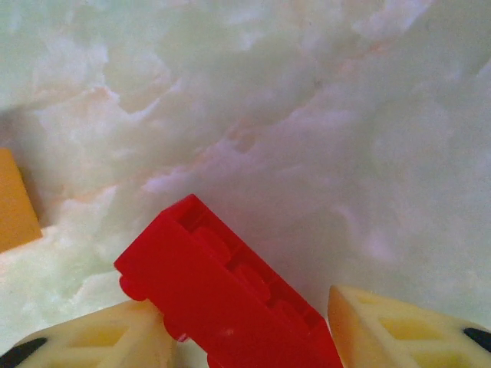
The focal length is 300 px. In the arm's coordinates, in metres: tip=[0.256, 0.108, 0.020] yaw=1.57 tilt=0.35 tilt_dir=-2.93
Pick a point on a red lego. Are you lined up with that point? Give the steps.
Red lego: at (219, 297)
Where the gripper would land: (253, 301)
Error right in the picture ≈ -0.007 m
Error up in the picture ≈ 0.012 m
Picture right, in the arm's axes = (cos(yaw), sin(yaw)) = (cos(1.57), sin(1.57)) = (0.001, 1.000)
Picture up, in the arm's axes = (-sin(yaw), cos(yaw)) = (-1.000, 0.001)
Move = error right · picture right + error up · picture up = -0.007 · (0.001, 1.000) + 0.012 · (-1.000, 0.001) = (-0.012, -0.007) m
Target = tip + move = (0.256, 0.108) + (-0.012, -0.007) = (0.244, 0.101) m
Distance to move = √((-0.012)² + (-0.007)²) = 0.014 m
Lined up (within 0.02 m)? 0.014 < 0.02, so yes
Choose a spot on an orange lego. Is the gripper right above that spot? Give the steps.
Orange lego: at (19, 225)
Where the gripper would land: (253, 301)
Error right in the picture ≈ -0.073 m
Error up in the picture ≈ 0.026 m
Picture right, in the arm's axes = (cos(yaw), sin(yaw)) = (cos(1.57), sin(1.57)) = (0.001, 1.000)
Picture up, in the arm's axes = (-sin(yaw), cos(yaw)) = (-1.000, 0.001)
Move = error right · picture right + error up · picture up = -0.073 · (0.001, 1.000) + 0.026 · (-1.000, 0.001) = (-0.026, -0.073) m
Target = tip + move = (0.256, 0.108) + (-0.026, -0.073) = (0.230, 0.035) m
Distance to move = √((-0.026)² + (-0.073)²) = 0.077 m
Lined up (within 0.02 m)? 0.077 ≥ 0.02, so no
